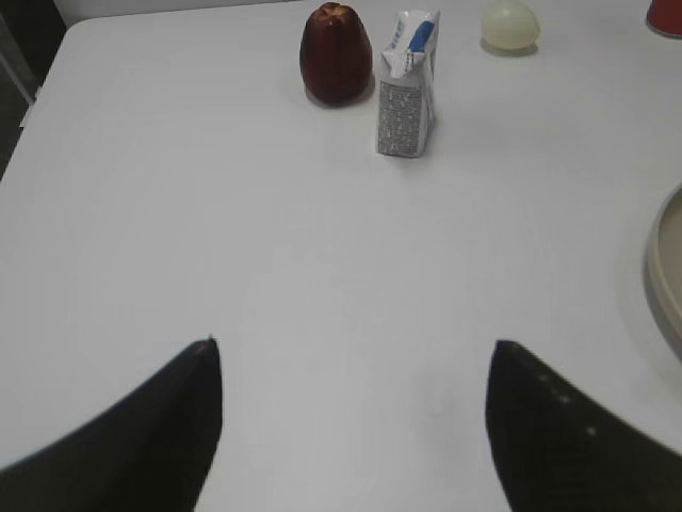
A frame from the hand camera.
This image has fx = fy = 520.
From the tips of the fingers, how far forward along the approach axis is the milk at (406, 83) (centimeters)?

30.9

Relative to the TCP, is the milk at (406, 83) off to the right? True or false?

True.

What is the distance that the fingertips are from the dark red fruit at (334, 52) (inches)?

15.8

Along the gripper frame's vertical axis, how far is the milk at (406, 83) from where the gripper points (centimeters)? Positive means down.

-4.6

